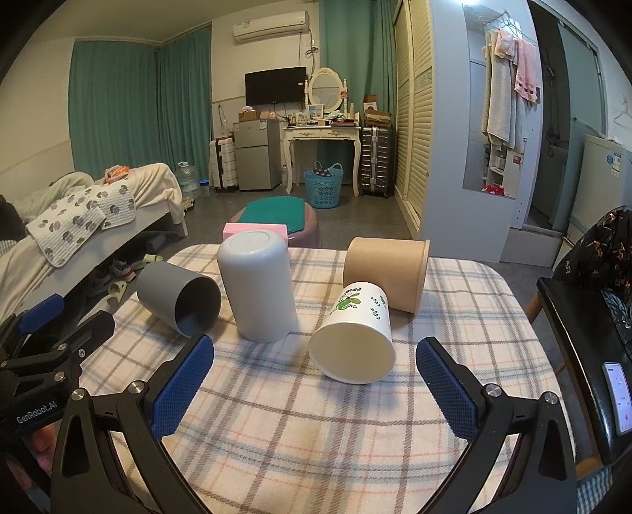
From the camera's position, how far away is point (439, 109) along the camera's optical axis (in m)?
0.91

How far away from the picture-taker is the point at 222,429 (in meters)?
0.16

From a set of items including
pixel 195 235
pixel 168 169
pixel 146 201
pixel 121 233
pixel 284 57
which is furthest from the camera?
pixel 284 57

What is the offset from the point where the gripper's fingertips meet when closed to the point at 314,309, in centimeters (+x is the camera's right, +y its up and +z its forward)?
(-0.3, -1.6, 15.7)

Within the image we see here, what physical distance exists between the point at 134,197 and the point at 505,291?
164.1 cm

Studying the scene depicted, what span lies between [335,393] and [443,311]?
17.1 centimetres

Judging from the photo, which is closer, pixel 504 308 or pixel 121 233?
pixel 504 308

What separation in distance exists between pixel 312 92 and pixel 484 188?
206.3 centimetres

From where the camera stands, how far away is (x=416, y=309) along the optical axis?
0.780ft

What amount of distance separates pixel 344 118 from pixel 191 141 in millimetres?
2227

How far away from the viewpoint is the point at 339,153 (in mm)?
2400

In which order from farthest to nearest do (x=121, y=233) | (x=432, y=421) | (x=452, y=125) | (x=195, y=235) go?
(x=195, y=235) → (x=121, y=233) → (x=452, y=125) → (x=432, y=421)

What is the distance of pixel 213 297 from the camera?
26.8 centimetres

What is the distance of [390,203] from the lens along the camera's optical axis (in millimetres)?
2193

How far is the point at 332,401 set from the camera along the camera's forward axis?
0.19 m

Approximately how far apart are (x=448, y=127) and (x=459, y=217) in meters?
0.51

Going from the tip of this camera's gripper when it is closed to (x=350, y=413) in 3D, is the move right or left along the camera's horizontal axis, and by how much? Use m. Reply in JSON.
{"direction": "right", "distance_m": 0.028}

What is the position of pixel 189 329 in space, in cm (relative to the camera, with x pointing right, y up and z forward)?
(-14.5, -7.3, 24.6)

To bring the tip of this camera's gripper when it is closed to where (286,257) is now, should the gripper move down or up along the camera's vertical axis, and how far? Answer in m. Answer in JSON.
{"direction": "up", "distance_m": 0.044}

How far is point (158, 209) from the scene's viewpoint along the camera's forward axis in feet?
4.36

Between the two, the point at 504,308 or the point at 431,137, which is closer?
the point at 504,308

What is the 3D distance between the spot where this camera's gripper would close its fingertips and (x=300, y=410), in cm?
9.9

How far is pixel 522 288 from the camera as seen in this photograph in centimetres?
105.3

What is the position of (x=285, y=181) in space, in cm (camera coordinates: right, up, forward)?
(-36.3, 100.0, 275.5)

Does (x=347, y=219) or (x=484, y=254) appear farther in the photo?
(x=347, y=219)

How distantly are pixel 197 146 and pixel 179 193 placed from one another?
193.4cm

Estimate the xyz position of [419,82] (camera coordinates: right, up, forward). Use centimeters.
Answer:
(73.5, 130.6, 125.0)
